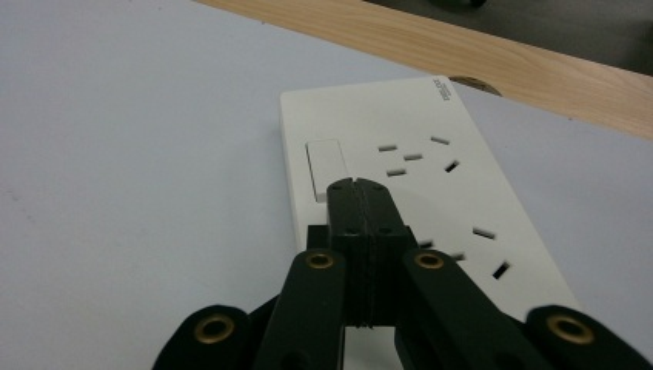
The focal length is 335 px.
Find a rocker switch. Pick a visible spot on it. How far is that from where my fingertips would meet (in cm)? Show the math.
Where the fingertips would meet: at (352, 210), depth ≈ 11.2 cm
Rocker switch: at (325, 167), depth ≈ 13.3 cm
Forward = object depth − fingertip depth = 13.3 − 11.2 = 2.1 cm
Right of the fingertips ≈ -0.9 cm
Down from the fingertips ≈ -1.6 cm
Straight-line distance = √(forward² + right² + down²) = √(2.1² + (-0.9)² + (-1.6)²) = 2.8 cm
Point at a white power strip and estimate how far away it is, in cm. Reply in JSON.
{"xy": [401, 168], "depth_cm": 13.2}
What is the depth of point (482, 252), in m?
0.113
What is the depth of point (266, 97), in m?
0.191
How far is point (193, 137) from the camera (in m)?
0.173
